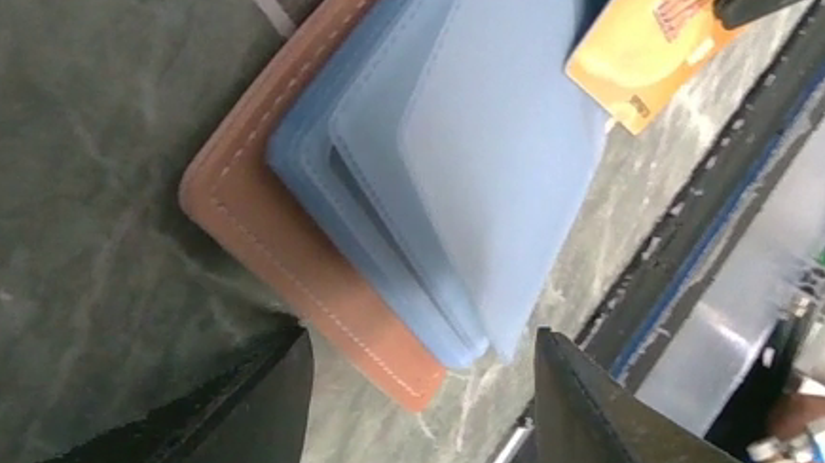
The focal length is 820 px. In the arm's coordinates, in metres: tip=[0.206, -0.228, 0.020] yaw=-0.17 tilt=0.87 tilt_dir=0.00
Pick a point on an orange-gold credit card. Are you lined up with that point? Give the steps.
Orange-gold credit card: at (659, 35)
Where the gripper would land if lowered vertically: (369, 315)
Offset right in the picture ~ 0.089 m
Offset up in the picture ~ 0.023 m
Picture right, in the arm's axes = (cos(yaw), sin(yaw)) = (cos(-0.17), sin(-0.17)) = (0.986, -0.169)
Picture up, in the arm's axes = (-sin(yaw), cos(yaw)) = (0.169, 0.986)
Move = offset right * picture right + offset up * picture up = 0.089 * (0.986, -0.169) + 0.023 * (0.169, 0.986) = (0.092, 0.008) m
New position = tip + move = (0.206, -0.228) + (0.092, 0.008) = (0.298, -0.220) m
Length of the move = sqrt(0.092**2 + 0.008**2) = 0.092 m
Lined up (within 0.02 m)? 0.092 >= 0.02, so no
